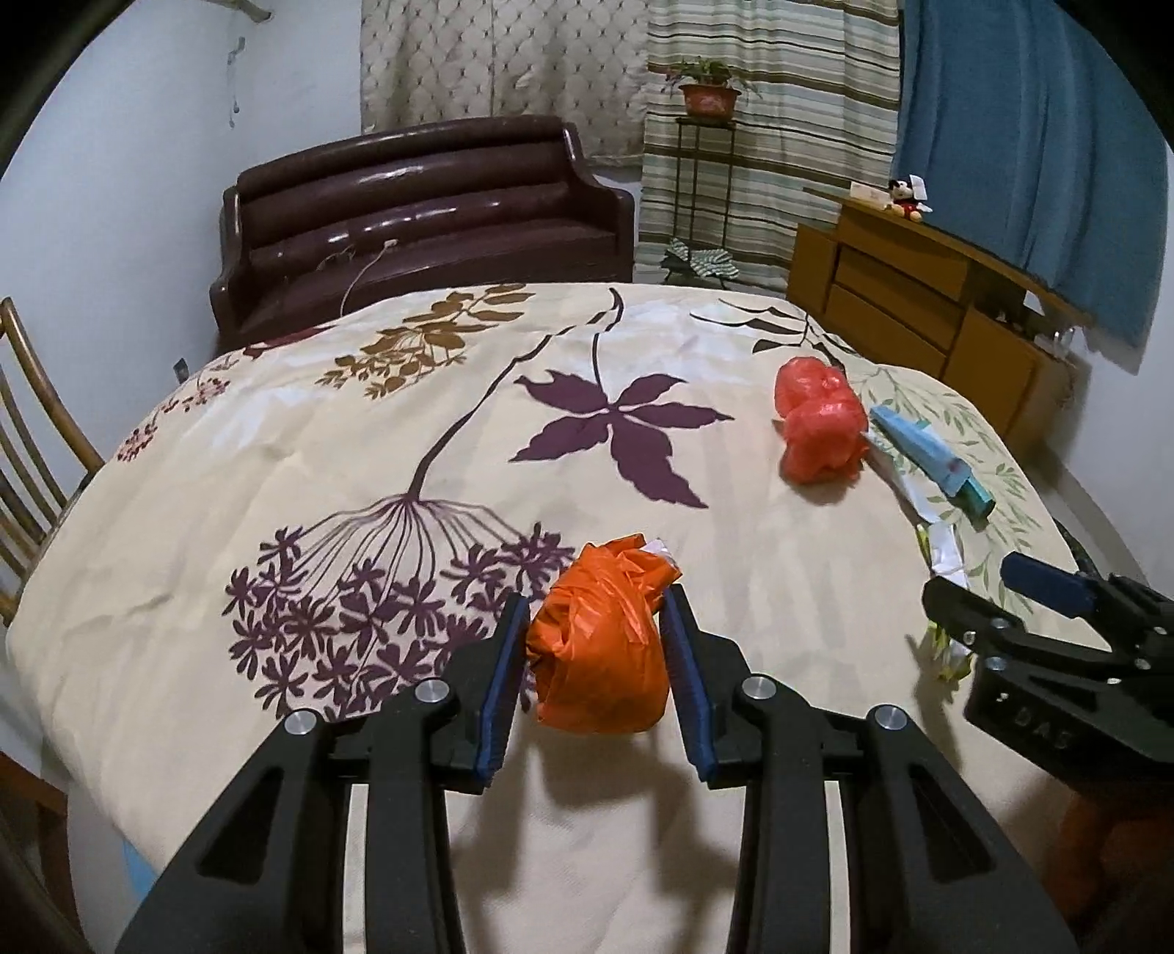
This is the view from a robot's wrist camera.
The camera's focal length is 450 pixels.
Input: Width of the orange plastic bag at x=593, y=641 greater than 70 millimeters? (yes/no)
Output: no
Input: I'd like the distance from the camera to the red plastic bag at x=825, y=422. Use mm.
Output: About 200 millimeters from the camera.
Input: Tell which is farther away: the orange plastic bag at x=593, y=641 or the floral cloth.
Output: The floral cloth is farther.
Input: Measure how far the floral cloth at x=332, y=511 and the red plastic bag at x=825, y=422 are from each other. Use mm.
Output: My estimate is 248 millimeters.
